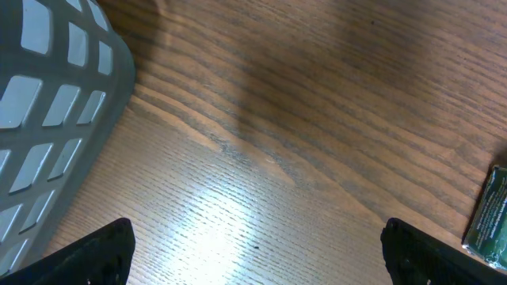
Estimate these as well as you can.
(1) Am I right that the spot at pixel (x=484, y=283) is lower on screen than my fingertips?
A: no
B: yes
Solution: B: yes
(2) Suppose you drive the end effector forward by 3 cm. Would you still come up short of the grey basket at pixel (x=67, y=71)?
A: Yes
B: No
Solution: A: Yes
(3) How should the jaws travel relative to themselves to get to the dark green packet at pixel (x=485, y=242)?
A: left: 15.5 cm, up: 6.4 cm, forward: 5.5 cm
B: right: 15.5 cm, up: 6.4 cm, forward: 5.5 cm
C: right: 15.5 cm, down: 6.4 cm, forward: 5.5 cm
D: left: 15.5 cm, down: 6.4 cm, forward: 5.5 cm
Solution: C: right: 15.5 cm, down: 6.4 cm, forward: 5.5 cm
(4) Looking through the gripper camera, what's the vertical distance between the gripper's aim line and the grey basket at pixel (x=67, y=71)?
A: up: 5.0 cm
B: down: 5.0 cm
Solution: A: up: 5.0 cm
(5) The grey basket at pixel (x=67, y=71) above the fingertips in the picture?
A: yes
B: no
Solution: A: yes
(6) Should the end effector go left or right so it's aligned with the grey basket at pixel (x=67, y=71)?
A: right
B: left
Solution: B: left
